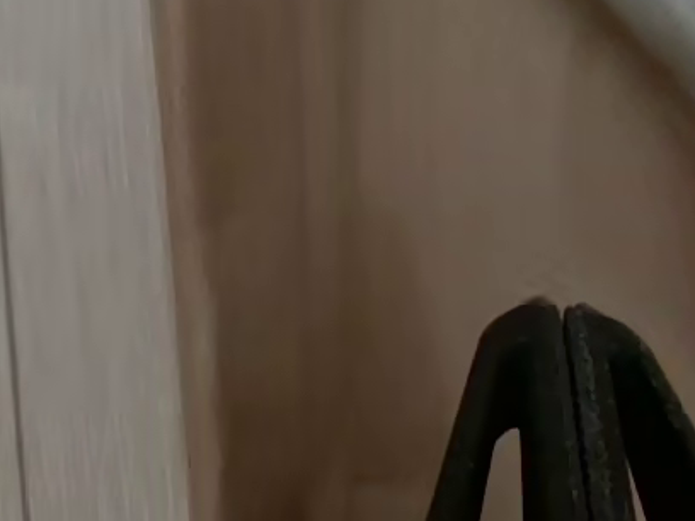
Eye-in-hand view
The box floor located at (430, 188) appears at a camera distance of 23.5 centimeters.
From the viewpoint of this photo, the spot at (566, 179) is 22.8 centimeters away.
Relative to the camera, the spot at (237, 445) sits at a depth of 25.6 centimeters.
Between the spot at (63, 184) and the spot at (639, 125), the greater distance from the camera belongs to the spot at (63, 184).
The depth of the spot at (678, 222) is 22.3 centimeters.
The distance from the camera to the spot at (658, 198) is 22.4 centimeters.
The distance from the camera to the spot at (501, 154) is 23.1 centimeters.
